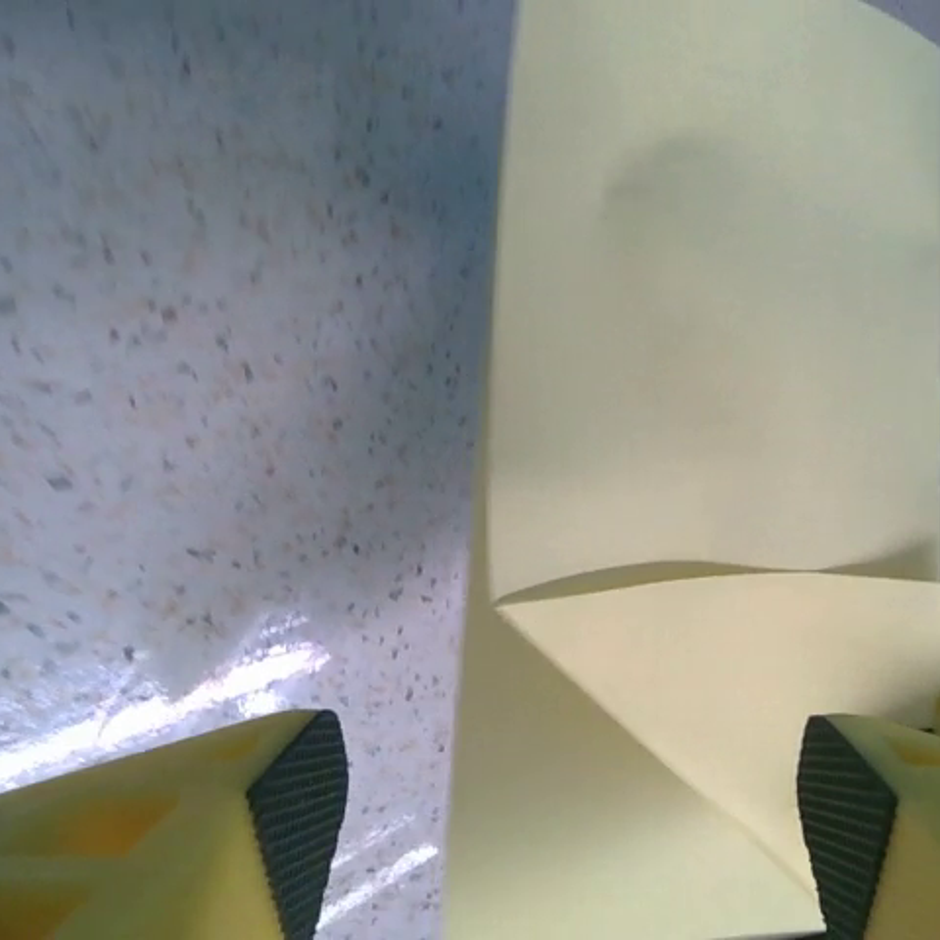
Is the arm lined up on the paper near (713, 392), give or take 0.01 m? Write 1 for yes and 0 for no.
0
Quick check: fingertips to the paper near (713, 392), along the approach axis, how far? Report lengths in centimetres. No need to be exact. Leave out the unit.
5
